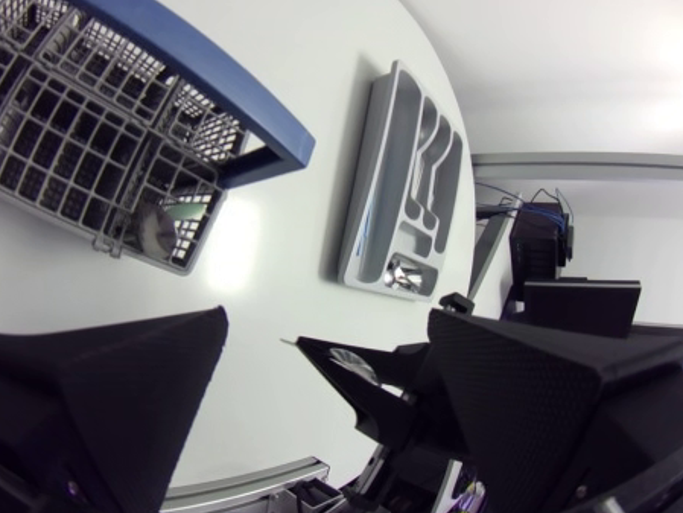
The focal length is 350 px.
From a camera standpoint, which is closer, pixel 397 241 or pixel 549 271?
pixel 397 241

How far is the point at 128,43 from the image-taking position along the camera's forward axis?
0.501ft

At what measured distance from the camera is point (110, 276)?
0.860 ft

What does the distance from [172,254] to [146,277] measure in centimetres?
12.5

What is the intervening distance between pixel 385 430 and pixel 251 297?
0.243 meters

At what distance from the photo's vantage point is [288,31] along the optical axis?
38.1 cm

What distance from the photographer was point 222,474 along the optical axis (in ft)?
1.204

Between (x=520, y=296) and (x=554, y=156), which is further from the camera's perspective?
(x=520, y=296)

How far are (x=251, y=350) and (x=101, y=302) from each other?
7.39 inches

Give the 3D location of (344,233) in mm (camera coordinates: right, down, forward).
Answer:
(4, -32, 487)

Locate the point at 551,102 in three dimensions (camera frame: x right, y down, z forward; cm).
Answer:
(63.6, -44.3, 81.8)

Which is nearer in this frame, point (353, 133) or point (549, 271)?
point (353, 133)

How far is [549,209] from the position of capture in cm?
122.6

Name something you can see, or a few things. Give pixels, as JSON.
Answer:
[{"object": "drawer organizer", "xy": [379, 195]}]

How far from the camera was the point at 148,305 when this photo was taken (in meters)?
0.294

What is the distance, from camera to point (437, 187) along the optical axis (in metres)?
0.693

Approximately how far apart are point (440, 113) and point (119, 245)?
588mm

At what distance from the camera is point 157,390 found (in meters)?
0.065
